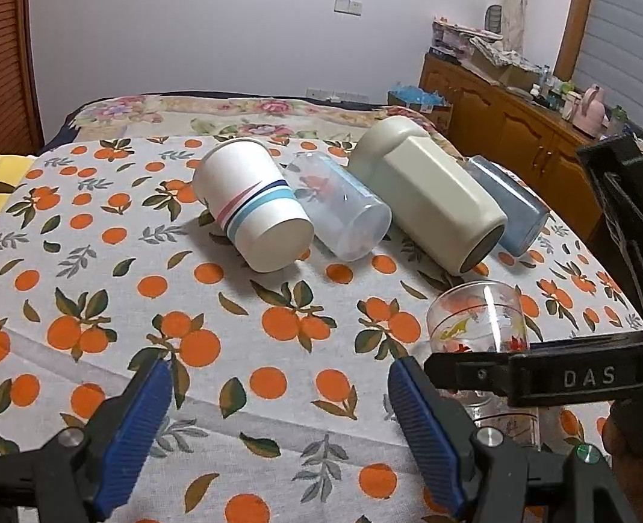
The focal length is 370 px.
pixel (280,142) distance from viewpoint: 43 cm
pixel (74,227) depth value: 25 cm
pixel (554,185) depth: 134 cm
